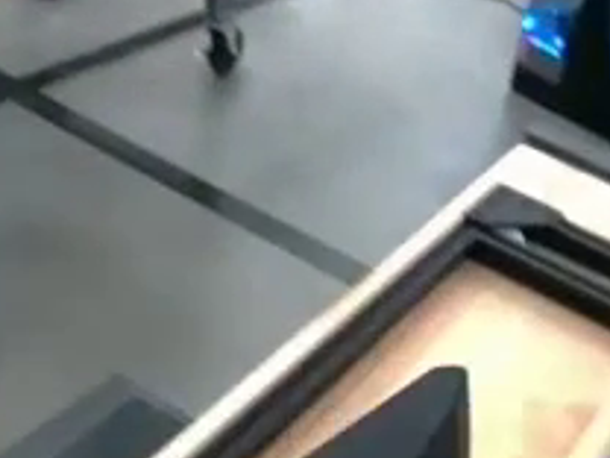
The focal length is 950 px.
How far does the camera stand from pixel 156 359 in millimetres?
1615

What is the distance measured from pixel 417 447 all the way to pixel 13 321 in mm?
1654

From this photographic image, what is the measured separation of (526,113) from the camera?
2393 mm

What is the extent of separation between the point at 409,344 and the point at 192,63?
1867mm

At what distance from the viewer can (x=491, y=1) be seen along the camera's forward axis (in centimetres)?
293.9

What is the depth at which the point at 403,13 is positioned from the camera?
278.9 centimetres

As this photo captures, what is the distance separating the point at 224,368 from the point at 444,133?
0.92 metres

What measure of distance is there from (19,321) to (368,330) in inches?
45.35

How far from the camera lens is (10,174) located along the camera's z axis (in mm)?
1983

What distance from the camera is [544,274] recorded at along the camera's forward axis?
2.194ft

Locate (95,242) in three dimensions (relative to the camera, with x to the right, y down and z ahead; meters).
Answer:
(-0.361, 0.024, 1.842)

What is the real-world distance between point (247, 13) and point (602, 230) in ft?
6.70

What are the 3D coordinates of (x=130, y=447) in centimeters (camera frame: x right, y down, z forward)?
(-14.7, 19.3, 89.0)

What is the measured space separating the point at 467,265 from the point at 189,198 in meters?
1.33

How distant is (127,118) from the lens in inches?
85.77

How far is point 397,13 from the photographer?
278.2 cm

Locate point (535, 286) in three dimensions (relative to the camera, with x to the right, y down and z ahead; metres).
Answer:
(0.167, 0.041, 0.673)

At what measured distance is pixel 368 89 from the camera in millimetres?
2398
